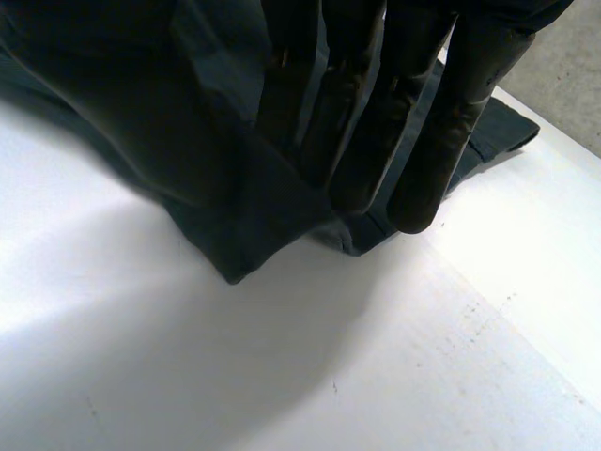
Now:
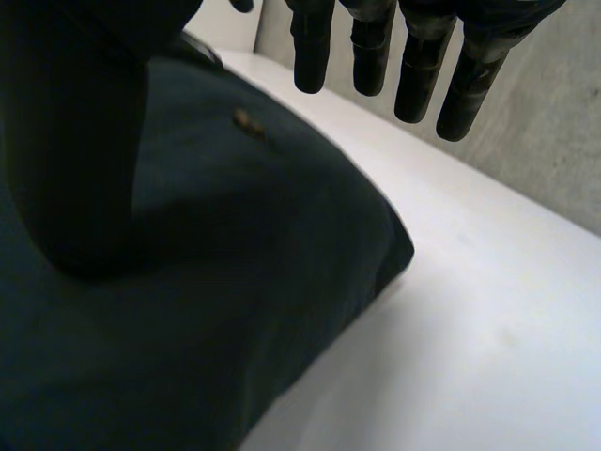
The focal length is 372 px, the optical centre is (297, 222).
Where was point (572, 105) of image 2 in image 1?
[589, 20]
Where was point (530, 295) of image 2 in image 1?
[528, 153]
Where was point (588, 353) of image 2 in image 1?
[564, 190]
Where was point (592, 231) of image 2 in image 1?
[576, 139]
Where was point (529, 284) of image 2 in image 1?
[527, 148]
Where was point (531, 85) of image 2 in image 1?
out of view
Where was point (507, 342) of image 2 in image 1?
[512, 168]
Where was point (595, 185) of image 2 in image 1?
[589, 98]
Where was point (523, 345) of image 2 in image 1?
[523, 172]
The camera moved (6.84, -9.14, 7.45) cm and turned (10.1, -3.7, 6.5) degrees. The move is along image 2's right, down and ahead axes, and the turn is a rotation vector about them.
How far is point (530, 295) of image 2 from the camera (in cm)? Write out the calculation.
Same point in image 1: (528, 153)
Lens distortion: small
Corrected for the turn = (528, 153) rotated by (-10.1, 3.7, -6.5) degrees = (551, 190)
Disparity in y = 190 - 295 = -105 px
Pixels from centre = 190 - 222 = -32 px
Depth = (focal length * move down - pixels from centre * move ahead) / disparity = (372 * (-9.14) - (-32) * 7.45) / (-105) = (-3400.08 - (-238.4)) / (-105) = -3161.68 / (-105) = 30.1 cm
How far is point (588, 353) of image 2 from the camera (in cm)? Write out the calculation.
Same point in image 1: (564, 190)
Lens distortion: small
Corrected for the turn = (564, 190) rotated by (-10.1, 3.7, -6.5) degrees = (598, 223)
Disparity in y = 223 - 353 = -130 px
Pixels from centre = 223 - 222 = 1 px
Depth = (focal length * move down - pixels from centre * move ahead) / disparity = (372 * (-9.14) - 1 * 7.45) / (-130) = (-3400.08 - 7.45) / (-130) = -3407.53 / (-130) = 26.2 cm
